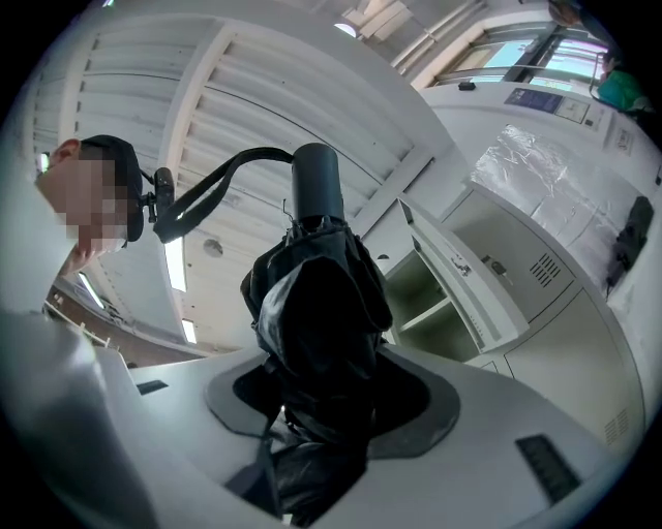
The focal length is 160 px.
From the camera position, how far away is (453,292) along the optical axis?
39.1 cm

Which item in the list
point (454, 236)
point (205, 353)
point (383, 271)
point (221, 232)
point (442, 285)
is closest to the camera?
point (454, 236)

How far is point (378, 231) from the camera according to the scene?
147.2 centimetres

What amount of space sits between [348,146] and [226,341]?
16.287ft

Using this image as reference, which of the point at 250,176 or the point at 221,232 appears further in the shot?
the point at 221,232

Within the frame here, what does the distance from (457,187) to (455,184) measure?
3.7 cm

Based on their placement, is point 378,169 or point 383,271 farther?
point 378,169

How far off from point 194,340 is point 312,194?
13.460 feet

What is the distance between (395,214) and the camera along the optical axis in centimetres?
133.6

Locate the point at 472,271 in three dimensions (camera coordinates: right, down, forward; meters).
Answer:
(0.248, 0.010, 0.223)

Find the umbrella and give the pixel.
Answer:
(322, 301)

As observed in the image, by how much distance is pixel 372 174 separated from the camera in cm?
133.8

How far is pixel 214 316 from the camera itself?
2625mm

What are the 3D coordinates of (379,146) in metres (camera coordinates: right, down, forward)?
(0.411, -1.058, 1.155)

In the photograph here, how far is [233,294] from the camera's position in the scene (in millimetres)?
2265

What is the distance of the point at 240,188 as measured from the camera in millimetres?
1235

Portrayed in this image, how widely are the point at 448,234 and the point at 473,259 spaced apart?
73 mm

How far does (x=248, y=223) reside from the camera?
1.499 meters
